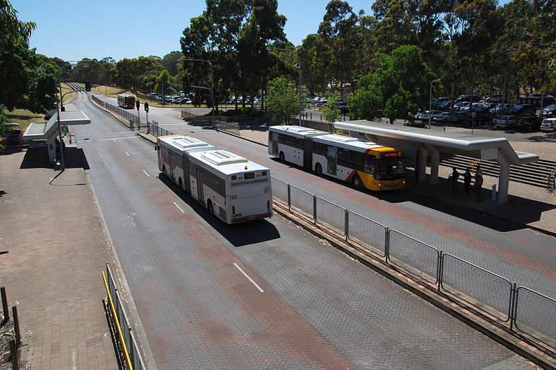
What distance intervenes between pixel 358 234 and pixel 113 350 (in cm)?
949

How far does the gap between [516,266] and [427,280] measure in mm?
3820

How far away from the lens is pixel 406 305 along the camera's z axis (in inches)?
472

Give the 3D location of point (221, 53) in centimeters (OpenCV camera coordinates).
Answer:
(-826, -1925, 6234)

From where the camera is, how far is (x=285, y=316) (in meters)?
11.5

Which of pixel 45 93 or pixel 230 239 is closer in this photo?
pixel 230 239

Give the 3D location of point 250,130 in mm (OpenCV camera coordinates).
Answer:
(-3421, -6842, 53281)

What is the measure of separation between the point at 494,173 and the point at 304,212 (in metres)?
14.9

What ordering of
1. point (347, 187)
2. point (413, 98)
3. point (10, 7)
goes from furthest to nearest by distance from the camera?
point (413, 98), point (347, 187), point (10, 7)

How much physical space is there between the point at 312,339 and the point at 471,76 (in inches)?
2334

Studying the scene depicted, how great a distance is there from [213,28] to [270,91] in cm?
1871

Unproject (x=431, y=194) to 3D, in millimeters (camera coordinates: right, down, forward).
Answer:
(8523, 503, 23781)

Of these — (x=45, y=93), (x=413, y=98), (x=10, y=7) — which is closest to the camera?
(x=10, y=7)

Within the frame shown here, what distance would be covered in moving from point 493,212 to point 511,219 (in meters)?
1.03

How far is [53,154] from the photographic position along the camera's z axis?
34375 millimetres

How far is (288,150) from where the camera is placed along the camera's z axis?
32.6 metres

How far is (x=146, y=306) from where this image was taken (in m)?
12.3

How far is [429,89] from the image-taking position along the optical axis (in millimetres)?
38719

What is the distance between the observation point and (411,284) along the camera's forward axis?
1285 centimetres

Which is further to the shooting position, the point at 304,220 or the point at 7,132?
the point at 7,132

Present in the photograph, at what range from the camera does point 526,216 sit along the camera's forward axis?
764 inches

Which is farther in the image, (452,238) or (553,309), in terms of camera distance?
(452,238)

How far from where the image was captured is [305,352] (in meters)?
9.91
